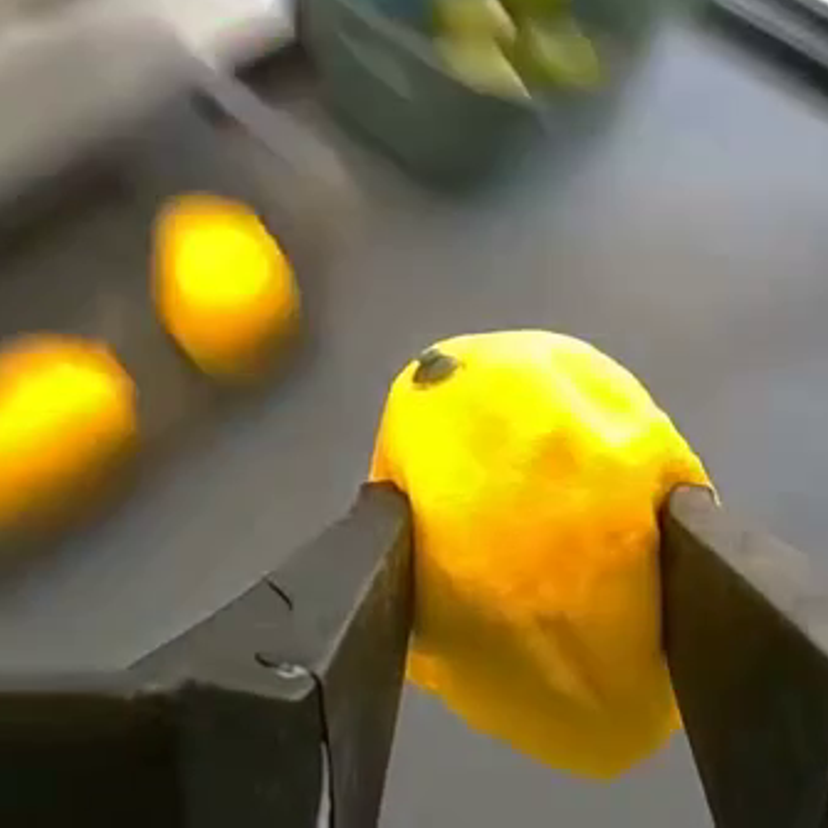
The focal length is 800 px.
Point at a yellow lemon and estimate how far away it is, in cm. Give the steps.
Pixel: (223, 273)
Opposite edges: (154, 286), (295, 286)
Apparent size = 295 - 154 = 141 px
Actual size: about 5.1 cm
Distance from the camera = focal length * actual size / apparent size = 800 * 5.1 / 141 = 28.9 cm
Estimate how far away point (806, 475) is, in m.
0.340
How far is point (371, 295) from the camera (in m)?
0.352
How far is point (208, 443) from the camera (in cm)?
30.5
